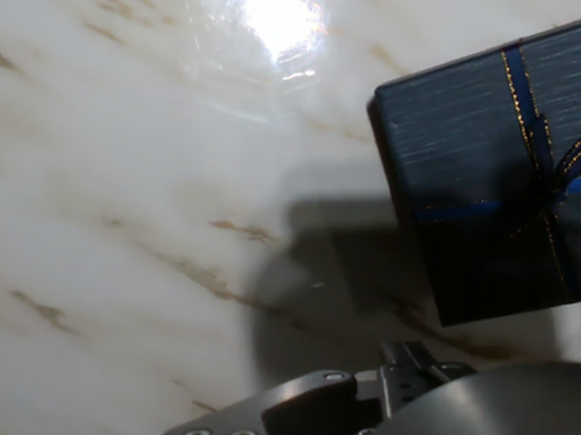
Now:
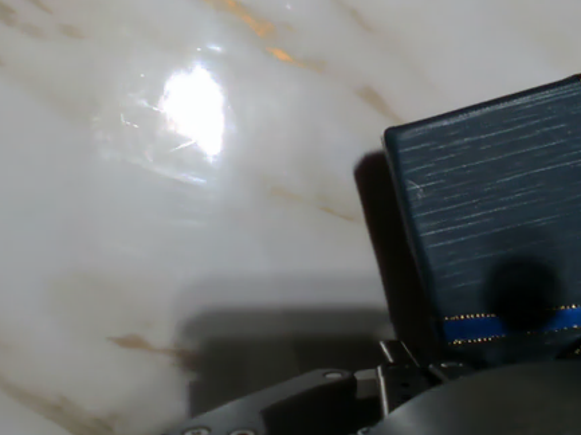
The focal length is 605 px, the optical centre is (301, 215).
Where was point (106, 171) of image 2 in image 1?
[201, 114]
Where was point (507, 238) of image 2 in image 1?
[454, 157]
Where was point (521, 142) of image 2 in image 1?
[463, 95]
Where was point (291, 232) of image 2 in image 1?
[325, 151]
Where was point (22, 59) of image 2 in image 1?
[142, 42]
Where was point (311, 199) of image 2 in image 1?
[338, 128]
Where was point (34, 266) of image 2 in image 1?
[161, 178]
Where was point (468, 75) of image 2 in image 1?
[453, 31]
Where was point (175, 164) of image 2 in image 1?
[245, 108]
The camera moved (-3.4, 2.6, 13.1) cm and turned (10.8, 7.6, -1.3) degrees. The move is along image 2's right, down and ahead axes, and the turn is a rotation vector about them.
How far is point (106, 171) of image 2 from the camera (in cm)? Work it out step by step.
Same point in image 1: (201, 114)
Lens distortion: small
Without the rotation = (201, 114) rotated by (-10.8, -7.6, 1.3) degrees = (119, 225)
Shift in y = 225 - 171 = 54 px
Pixels from centre = 225 - 215 = 10 px
Depth = (focal length * move down - pixels from centre * move ahead) / shift = (605 * 2.6 - 10 * 13.1) / 54 = (1573 - 131) / 54 = 1442 / 54 = 26.7 cm
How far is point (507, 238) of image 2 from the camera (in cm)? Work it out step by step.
Same point in image 1: (454, 157)
Lens distortion: small
Without the rotation = (454, 157) rotated by (-10.8, -7.6, 1.3) degrees = (371, 274)
Shift in x = 371 - 507 = -136 px
Pixels from centre = 371 - 301 = 70 px
Depth = (focal length * move right - pixels from centre * move ahead) / shift = (605 * (-3.4) - 70 * 13.1) / (-136) = (-2057 - 917) / (-136) = -2974 / (-136) = 21.9 cm
